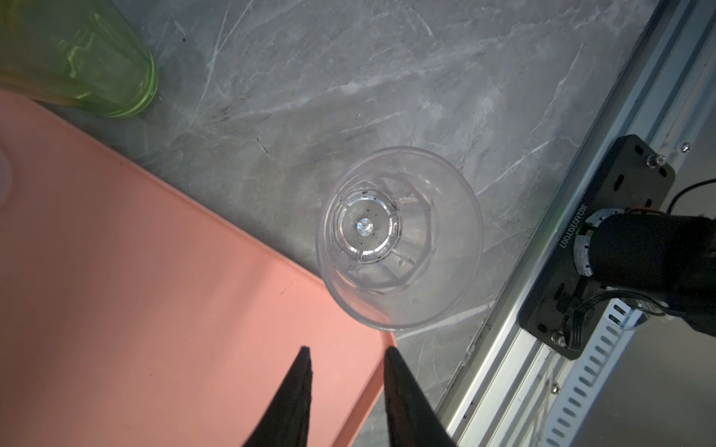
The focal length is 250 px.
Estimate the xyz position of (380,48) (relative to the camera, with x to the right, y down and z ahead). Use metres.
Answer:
(0.025, -0.130, 0.204)

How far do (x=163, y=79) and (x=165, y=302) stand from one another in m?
0.15

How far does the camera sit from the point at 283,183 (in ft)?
0.65

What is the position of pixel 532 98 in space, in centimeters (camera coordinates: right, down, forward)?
(16.5, -10.3, 22.7)

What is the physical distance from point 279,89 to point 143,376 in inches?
8.94

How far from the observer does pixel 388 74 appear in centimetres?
20.6

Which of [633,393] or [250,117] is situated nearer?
[250,117]

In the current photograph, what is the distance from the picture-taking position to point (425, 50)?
0.687ft

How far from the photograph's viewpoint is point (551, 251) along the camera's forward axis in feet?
0.77

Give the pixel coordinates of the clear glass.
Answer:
[399, 235]

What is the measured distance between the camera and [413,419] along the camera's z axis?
0.205 ft

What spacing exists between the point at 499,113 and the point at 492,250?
0.376 feet

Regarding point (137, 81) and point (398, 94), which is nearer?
point (137, 81)

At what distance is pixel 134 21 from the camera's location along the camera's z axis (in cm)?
17.7

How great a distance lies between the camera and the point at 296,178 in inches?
7.84

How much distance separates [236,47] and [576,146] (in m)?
0.31

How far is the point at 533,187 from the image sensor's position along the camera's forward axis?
0.23 meters

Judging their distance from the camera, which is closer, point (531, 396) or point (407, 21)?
point (407, 21)
